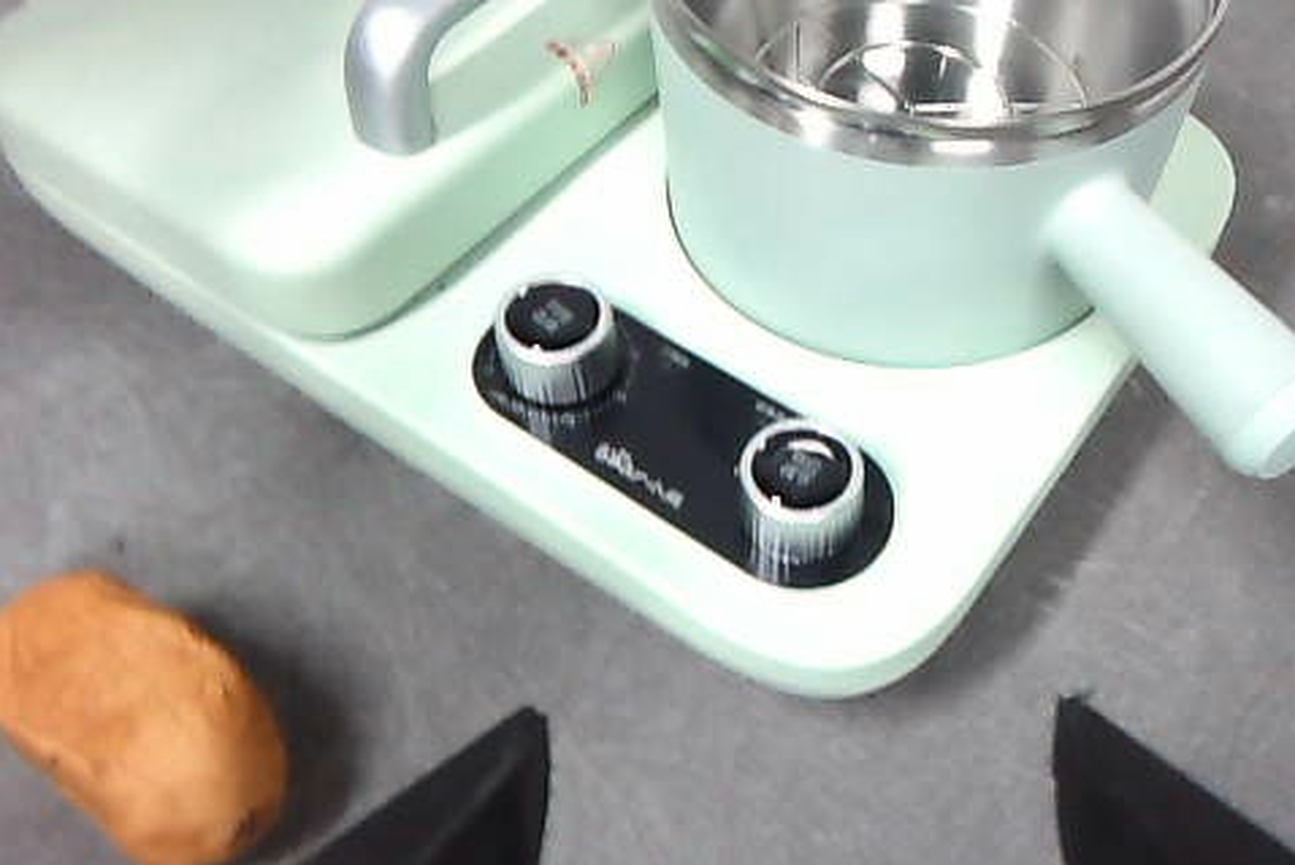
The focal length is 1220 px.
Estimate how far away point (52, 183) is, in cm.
38.4
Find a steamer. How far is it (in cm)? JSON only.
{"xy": [914, 212], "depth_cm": 30.8}
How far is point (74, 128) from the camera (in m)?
0.362
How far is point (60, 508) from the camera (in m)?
0.389
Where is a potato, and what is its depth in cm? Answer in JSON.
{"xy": [134, 722], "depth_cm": 30.3}
